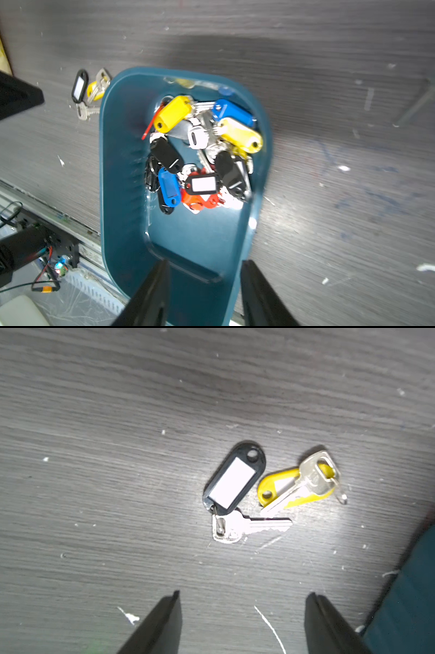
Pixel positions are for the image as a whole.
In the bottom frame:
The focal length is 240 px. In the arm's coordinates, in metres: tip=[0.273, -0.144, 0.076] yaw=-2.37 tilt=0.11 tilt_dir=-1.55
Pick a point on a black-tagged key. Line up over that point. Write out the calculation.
Black-tagged key: pixel (235, 483)
Going straight down, the gripper lands at: (229, 518)
Offset right in the image ≈ 0.004 m
Offset up in the image ≈ 0.024 m
Image right, in the arm's axes = (cos(yaw), sin(yaw)) = (cos(-2.37), sin(-2.37)) = (-0.717, -0.697)
Image up, in the arm's axes = (-sin(yaw), cos(yaw)) = (0.697, -0.717)
Move = offset right × image right + offset up × image up = 0.004 × (-0.717, -0.697) + 0.024 × (0.697, -0.717) = (0.014, -0.020) m
Goal = tip + move = (0.273, -0.144) + (0.014, -0.020) = (0.287, -0.164) m
Distance to move = √(0.014² + (-0.020)²) = 0.024 m
Lined up already (within 0.02 m)? 0.024 ≥ 0.02, so no
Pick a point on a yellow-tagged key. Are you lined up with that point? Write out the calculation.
Yellow-tagged key: pixel (295, 487)
Going straight down, the gripper lands at: (229, 518)
Offset right in the image ≈ 0.040 m
Offset up in the image ≈ 0.021 m
Image right, in the arm's axes = (cos(yaw), sin(yaw)) = (cos(-2.37), sin(-2.37)) = (-0.717, -0.697)
Image up, in the arm's axes = (-sin(yaw), cos(yaw)) = (0.697, -0.717)
Move = offset right × image right + offset up × image up = 0.040 × (-0.717, -0.697) + 0.021 × (0.697, -0.717) = (-0.014, -0.043) m
Goal = tip + move = (0.273, -0.144) + (-0.014, -0.043) = (0.259, -0.187) m
Distance to move = √((-0.014)² + (-0.043)²) = 0.045 m
Lined up (within 0.02 m)? 0.045 ≥ 0.02, so no
